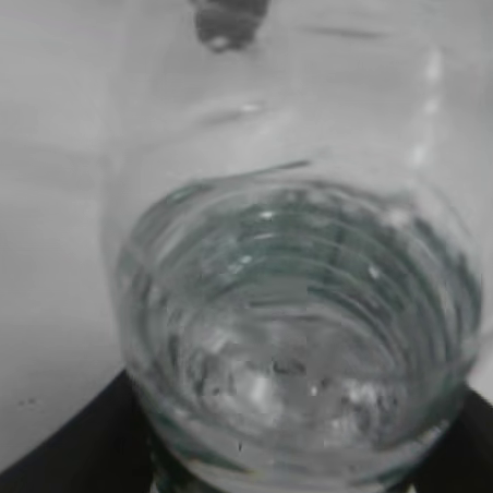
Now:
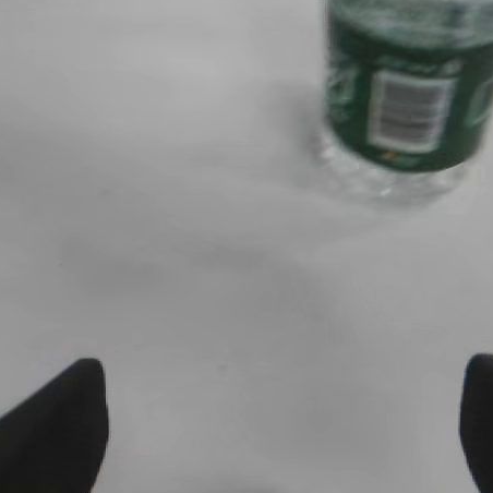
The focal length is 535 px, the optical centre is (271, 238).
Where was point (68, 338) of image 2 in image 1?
out of view
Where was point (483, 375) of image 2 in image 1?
on the gripper
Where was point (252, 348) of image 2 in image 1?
out of view
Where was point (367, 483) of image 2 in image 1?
out of view
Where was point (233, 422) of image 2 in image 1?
out of view
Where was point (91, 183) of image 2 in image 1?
out of view
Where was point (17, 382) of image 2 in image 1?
out of view
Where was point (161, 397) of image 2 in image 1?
out of view
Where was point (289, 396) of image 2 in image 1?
out of view
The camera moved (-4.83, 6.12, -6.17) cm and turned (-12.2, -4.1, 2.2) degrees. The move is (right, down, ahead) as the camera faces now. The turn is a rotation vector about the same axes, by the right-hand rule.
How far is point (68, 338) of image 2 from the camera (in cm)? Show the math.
Same point in image 1: out of view, so can't triangulate
Depth by eye: about 19.2 cm
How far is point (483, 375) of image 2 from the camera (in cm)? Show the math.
Same point in image 1: it moves with the camera, so can't triangulate
Depth by eye: about 10.6 cm
